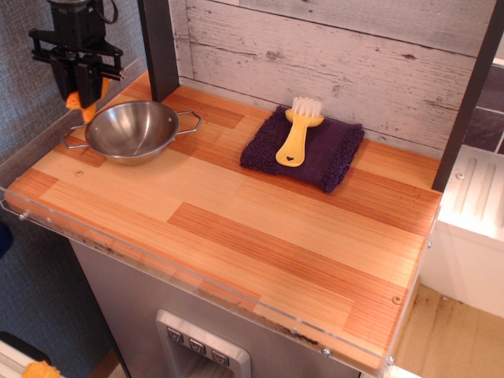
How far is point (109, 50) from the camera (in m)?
0.46
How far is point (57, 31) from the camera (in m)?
0.46
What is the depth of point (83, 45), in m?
0.46
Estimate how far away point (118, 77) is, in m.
0.47
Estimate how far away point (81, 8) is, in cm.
44.3
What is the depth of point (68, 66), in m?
0.48
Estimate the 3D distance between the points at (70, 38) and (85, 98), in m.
0.06
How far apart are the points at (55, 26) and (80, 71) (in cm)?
4.6
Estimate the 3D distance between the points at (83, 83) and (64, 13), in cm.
6.8
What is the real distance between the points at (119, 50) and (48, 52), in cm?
8.3
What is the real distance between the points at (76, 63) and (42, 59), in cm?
4.2
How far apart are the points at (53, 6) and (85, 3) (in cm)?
3.1
